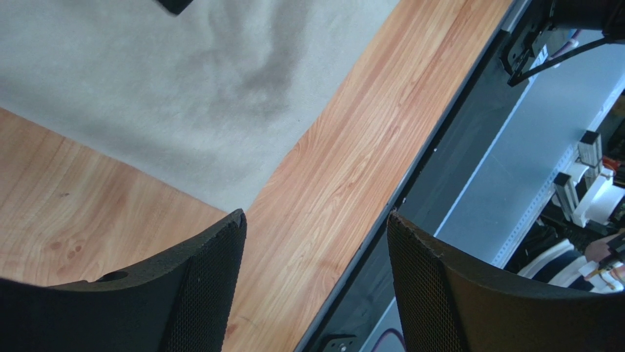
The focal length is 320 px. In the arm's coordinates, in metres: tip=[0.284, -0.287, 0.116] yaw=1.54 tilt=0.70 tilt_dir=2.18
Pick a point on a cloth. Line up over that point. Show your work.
Cloth: at (192, 93)
Spot straight below the gripper: (233, 147)
Error right in the image ≈ -0.022 m
Error up in the image ≈ 0.041 m
Image right, in the arm's axes = (cos(yaw), sin(yaw)) = (cos(1.54), sin(1.54)) = (0.031, 1.000)
Image up, in the arm's axes = (-sin(yaw), cos(yaw)) = (-1.000, 0.031)
Move = error right * image right + error up * image up = -0.022 * (0.031, 1.000) + 0.041 * (-1.000, 0.031) = (-0.042, -0.021) m
New position = tip + move = (0.284, -0.287) + (-0.042, -0.021) = (0.242, -0.308) m
Distance to move = sqrt((-0.042)^2 + (-0.021)^2) = 0.047 m
Lined up to begin with (within 0.02 m)? 0.047 >= 0.02, so no
